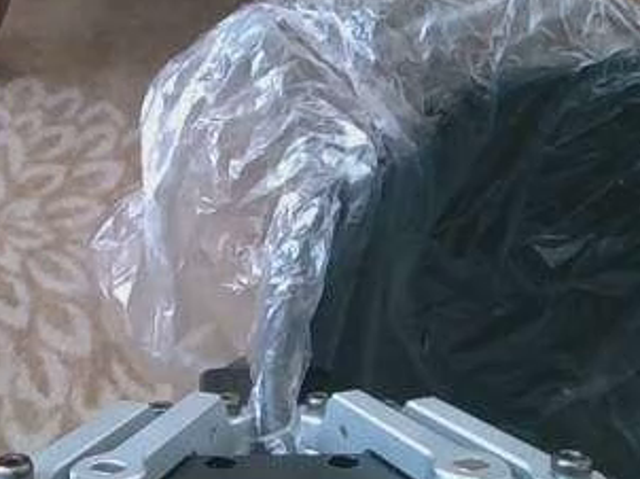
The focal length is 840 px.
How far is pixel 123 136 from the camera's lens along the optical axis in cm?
77.9

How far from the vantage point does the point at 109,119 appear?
79.2cm

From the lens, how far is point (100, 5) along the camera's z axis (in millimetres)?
939

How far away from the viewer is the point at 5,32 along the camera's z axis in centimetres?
84.4

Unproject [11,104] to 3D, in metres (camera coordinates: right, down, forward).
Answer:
(-0.294, -0.129, 0.763)

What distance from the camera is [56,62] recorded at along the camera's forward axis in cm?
83.5

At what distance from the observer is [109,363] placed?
59.4cm

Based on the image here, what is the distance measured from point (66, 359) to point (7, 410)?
5.9 cm

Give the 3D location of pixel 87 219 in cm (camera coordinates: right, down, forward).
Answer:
(-19.6, -1.7, 68.7)

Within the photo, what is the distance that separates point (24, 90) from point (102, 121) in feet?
0.280

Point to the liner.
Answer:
(270, 170)

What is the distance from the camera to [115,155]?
0.760 meters

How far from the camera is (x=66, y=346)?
0.592m
